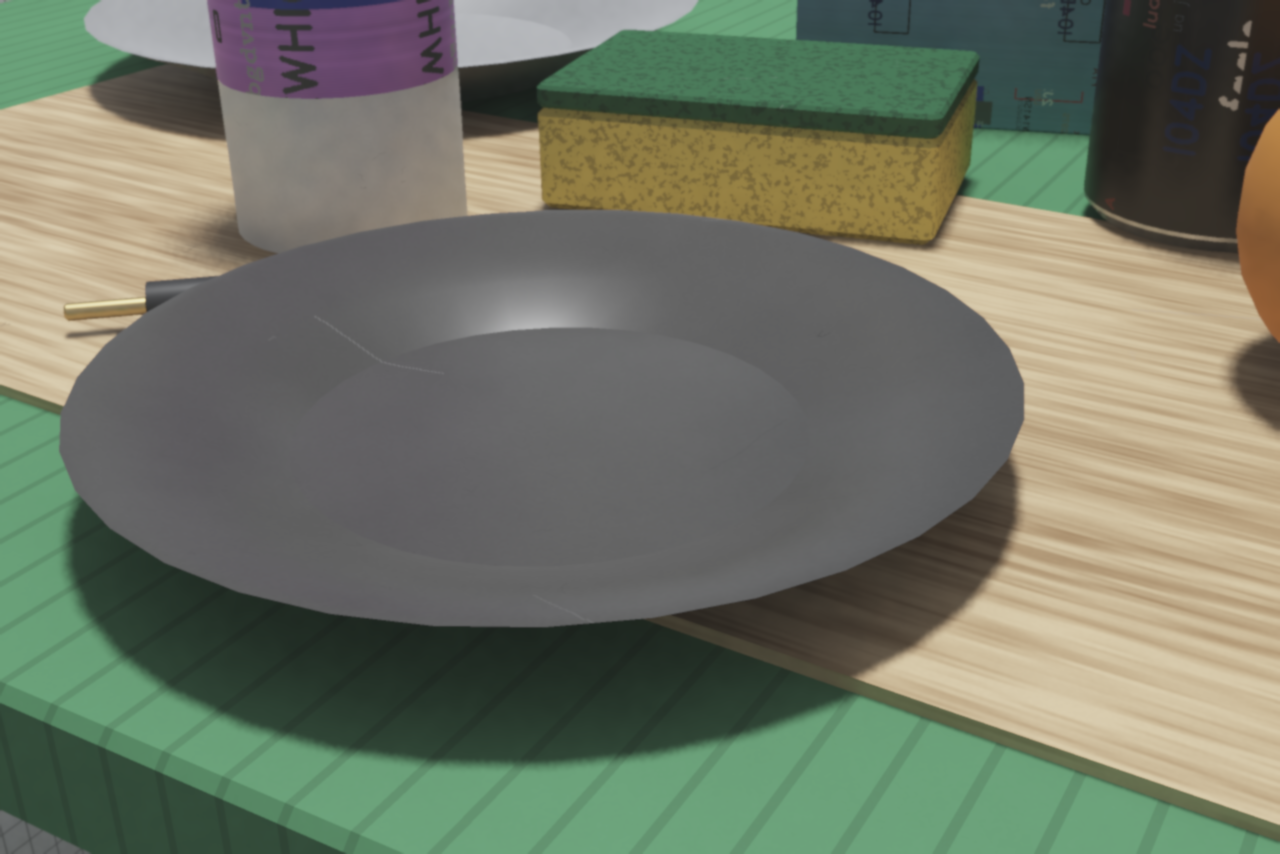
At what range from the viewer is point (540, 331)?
331 millimetres

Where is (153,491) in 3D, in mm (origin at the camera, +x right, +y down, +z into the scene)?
(-78, 10, 249)

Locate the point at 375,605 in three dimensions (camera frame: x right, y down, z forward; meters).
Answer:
(-0.036, 0.025, 0.213)

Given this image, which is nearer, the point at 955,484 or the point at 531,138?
the point at 955,484

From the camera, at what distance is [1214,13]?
1.160ft

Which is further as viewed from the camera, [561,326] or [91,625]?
[561,326]

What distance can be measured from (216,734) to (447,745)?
33mm

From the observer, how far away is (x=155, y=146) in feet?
1.548

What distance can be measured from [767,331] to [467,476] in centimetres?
7.9

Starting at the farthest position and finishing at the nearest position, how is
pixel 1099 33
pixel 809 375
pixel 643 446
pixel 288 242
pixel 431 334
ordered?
1. pixel 1099 33
2. pixel 288 242
3. pixel 431 334
4. pixel 809 375
5. pixel 643 446

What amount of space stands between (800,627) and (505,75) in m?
0.299

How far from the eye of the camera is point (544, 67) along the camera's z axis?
49.7 centimetres

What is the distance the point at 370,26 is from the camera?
1.186ft

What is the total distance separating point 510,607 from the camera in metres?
0.215

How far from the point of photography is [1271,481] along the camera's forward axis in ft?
0.909

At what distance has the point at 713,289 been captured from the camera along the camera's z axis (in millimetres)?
334

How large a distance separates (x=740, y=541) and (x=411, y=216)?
175 millimetres

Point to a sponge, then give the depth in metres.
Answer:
[762, 132], 0.386 metres
